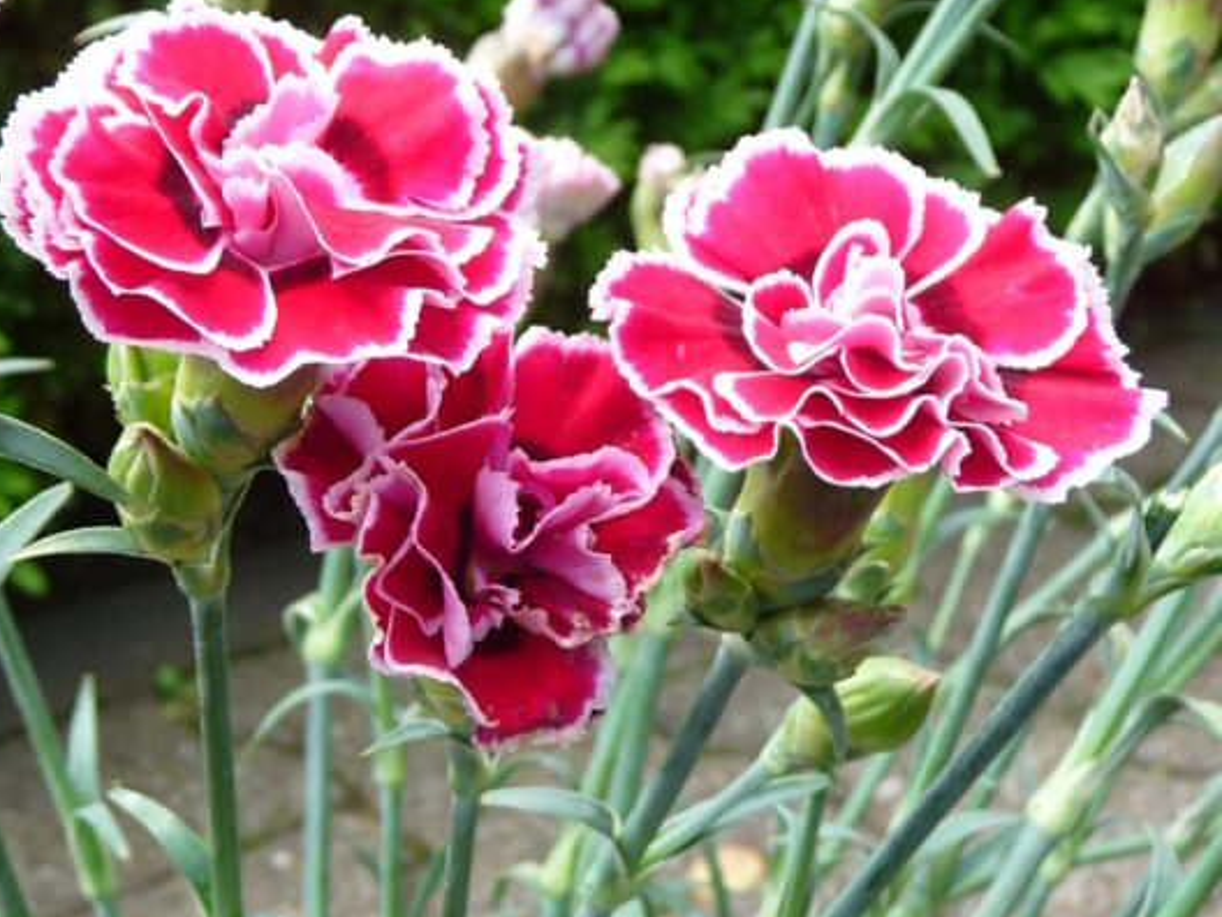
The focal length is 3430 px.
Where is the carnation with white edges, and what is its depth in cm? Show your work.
Location: (875, 329)
Endpoints: (607, 265), (1160, 399)
Size in the image = √((1160 - 607)² + (399 - 265)²) = 569 px
Real size ≈ 4.7 cm
Depth = focal length × real size / size in the image = 3430 × 4.7 / 569 = 28.3 cm
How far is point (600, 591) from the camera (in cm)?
29.8
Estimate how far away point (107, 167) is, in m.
0.275
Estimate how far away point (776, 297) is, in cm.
28.4
